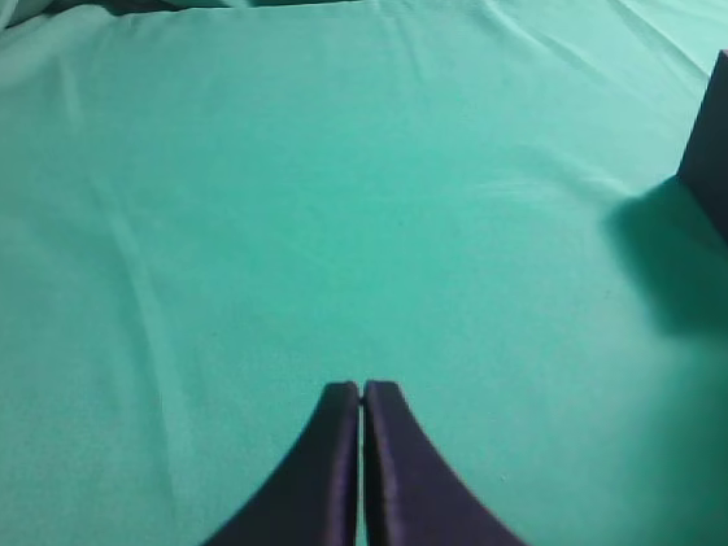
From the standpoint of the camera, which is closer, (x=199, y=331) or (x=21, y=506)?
(x=21, y=506)

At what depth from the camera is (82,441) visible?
27.0 cm

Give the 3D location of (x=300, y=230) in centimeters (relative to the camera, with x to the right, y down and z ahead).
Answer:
(-3.6, -2.5, 36.4)

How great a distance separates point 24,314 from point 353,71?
0.996ft

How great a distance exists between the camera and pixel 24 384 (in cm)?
29.2

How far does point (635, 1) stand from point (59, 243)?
0.526 m

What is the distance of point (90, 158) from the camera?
1.393 feet

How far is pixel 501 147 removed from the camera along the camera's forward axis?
41.7cm

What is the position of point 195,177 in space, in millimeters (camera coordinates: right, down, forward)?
(-109, -62, 409)

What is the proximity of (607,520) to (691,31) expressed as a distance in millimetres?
458

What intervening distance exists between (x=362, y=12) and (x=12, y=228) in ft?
1.194

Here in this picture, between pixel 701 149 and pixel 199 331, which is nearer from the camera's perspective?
pixel 199 331

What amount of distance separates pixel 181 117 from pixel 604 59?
32.9cm

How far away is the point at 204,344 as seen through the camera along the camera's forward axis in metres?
0.304

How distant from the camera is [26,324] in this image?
1.045ft

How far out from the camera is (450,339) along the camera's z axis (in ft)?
0.979

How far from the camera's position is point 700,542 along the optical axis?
0.225 m

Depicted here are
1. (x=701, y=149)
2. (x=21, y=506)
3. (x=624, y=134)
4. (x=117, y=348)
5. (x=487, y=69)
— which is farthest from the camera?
(x=487, y=69)

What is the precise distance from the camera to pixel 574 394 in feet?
0.895

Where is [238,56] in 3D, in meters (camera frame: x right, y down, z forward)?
(-0.105, -0.181, 0.532)

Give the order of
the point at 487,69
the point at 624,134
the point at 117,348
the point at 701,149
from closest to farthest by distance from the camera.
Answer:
the point at 117,348 < the point at 701,149 < the point at 624,134 < the point at 487,69

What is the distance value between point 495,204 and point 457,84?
5.86 inches

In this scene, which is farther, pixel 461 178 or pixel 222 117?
pixel 222 117
